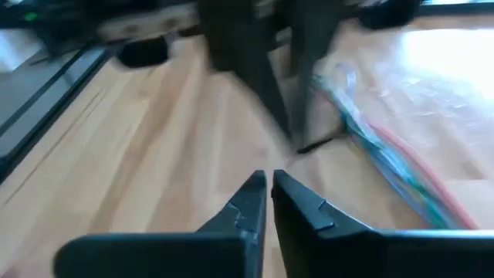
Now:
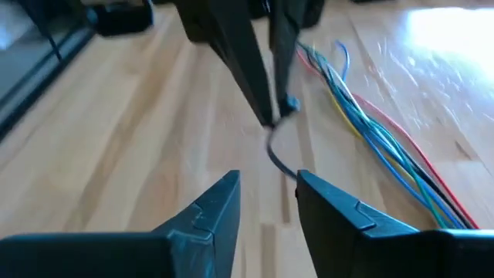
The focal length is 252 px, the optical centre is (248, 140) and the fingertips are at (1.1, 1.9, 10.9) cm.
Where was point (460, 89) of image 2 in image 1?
[461, 108]
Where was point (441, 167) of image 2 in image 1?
[450, 187]
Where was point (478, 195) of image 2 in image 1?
[490, 215]
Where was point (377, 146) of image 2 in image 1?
[383, 166]
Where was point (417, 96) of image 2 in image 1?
[421, 116]
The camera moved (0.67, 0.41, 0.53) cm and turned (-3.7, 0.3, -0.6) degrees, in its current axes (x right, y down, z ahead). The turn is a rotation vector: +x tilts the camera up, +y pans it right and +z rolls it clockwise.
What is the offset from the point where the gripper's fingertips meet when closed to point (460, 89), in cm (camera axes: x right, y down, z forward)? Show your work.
Same point in image 1: (461, 108)
Lens distortion: small
With the camera's turn undone = (461, 108) rotated by (3.7, -0.3, 0.6) degrees = (461, 94)
Disparity in y = 94 - 89 = 5 px, too small to triangulate
Depth by eye ≈ 25.3 cm
Right of the camera ≈ 21.6 cm
Down from the camera ≈ -5.2 cm
Offset = (right, down, depth) - fingertips = (21.6, -5.2, 25.3) - (1.1, 1.9, 10.9) = (20.5, -7.1, 14.4) cm
Between the fingers? no
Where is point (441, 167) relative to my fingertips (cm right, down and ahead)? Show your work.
Same point in image 1: (450, 187)
Lens distortion: small
With the camera's turn undone = (450, 187) rotated by (3.7, -0.3, 0.6) degrees = (445, 172)
Disparity in y = 172 - 167 = 5 px, too small to triangulate
Depth by eye ≈ 19.2 cm
Right of the camera ≈ 14.9 cm
Down from the camera ≈ 2.2 cm
Offset = (right, down, depth) - fingertips = (14.9, 2.2, 19.2) - (1.1, 1.9, 10.9) = (13.8, 0.3, 8.3) cm
Between the fingers? no
